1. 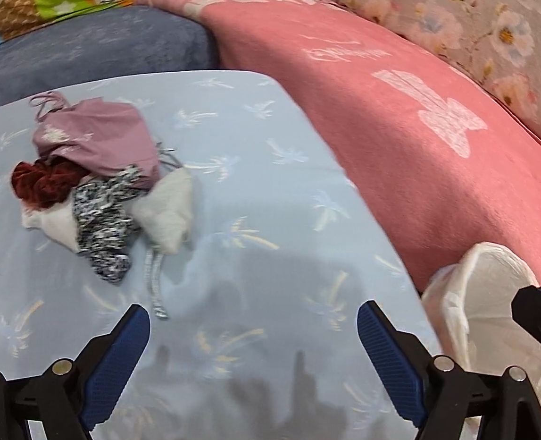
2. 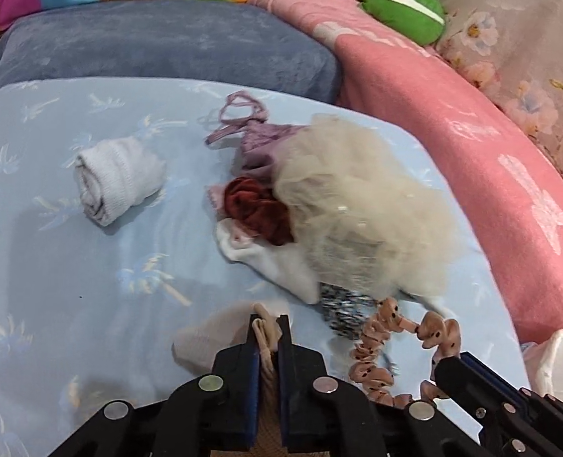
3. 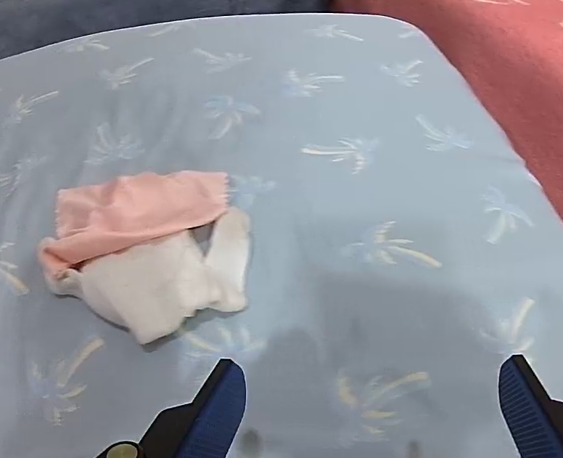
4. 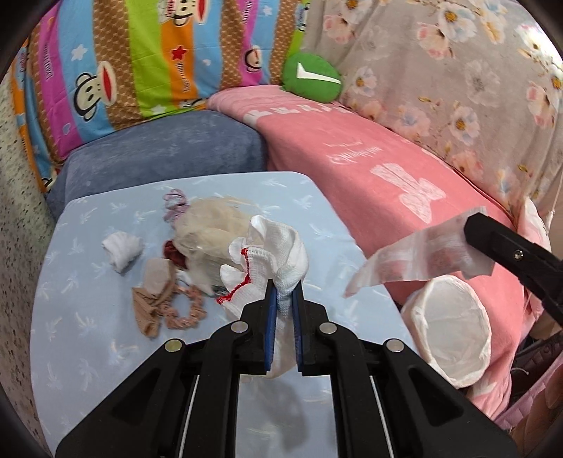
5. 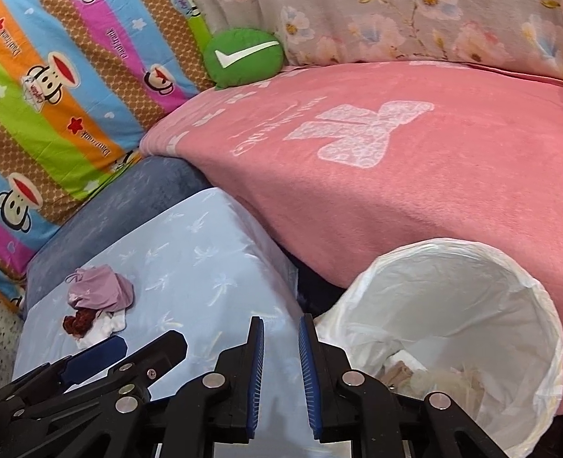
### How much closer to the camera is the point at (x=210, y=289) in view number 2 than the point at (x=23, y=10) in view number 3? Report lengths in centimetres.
26.9 cm

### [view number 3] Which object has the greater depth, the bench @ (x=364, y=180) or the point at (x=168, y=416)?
the bench @ (x=364, y=180)

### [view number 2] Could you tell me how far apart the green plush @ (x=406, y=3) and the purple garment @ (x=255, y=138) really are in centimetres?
about 108.8 cm

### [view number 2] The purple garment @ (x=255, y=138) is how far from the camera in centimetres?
about 25.7 cm

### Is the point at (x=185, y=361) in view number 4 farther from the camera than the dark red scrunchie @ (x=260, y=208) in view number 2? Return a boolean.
false

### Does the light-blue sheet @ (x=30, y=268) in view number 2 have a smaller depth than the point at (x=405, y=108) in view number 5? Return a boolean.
true

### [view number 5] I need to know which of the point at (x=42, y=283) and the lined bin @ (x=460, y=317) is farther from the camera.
the point at (x=42, y=283)

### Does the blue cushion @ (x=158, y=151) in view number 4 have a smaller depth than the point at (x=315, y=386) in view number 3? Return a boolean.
false

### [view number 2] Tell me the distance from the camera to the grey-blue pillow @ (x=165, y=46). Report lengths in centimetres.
about 42.5 cm

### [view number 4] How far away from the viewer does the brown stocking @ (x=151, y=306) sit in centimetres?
about 23.2 cm

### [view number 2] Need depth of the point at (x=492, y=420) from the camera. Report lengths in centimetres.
about 8.8 cm

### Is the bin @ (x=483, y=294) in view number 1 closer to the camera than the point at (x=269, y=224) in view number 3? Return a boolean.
false

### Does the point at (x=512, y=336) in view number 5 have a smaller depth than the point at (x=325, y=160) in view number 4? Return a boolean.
true

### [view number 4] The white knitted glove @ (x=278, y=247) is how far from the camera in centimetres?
about 12.7 cm

